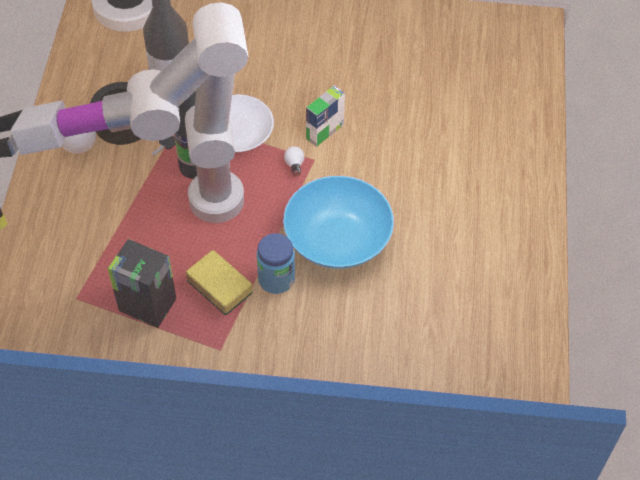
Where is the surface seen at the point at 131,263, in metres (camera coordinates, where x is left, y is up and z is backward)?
(0.291, -0.036, -1.834)

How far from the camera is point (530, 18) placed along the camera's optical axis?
7.588 feet

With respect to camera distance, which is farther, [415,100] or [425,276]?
[415,100]

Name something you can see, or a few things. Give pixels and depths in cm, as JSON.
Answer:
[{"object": "bowl", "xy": [338, 221], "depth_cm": 203.8}, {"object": "jar", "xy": [276, 263], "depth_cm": 188.1}]

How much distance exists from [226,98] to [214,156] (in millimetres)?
122

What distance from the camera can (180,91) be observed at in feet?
5.720

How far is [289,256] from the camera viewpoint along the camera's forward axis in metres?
1.886

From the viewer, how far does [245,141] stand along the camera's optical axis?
213.1 centimetres

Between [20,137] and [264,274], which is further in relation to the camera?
[264,274]

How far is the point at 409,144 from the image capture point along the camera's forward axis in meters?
2.137

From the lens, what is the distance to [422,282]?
6.483 ft

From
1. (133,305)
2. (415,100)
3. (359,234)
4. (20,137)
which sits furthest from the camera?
(415,100)

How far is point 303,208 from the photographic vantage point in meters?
2.028

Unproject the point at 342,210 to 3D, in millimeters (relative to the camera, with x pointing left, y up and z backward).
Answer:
(-39, 51, -2047)

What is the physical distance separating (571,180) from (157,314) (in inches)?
63.27

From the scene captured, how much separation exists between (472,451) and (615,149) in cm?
181.4

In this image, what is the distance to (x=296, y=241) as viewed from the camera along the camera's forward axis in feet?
6.523

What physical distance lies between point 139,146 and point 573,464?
968 millimetres
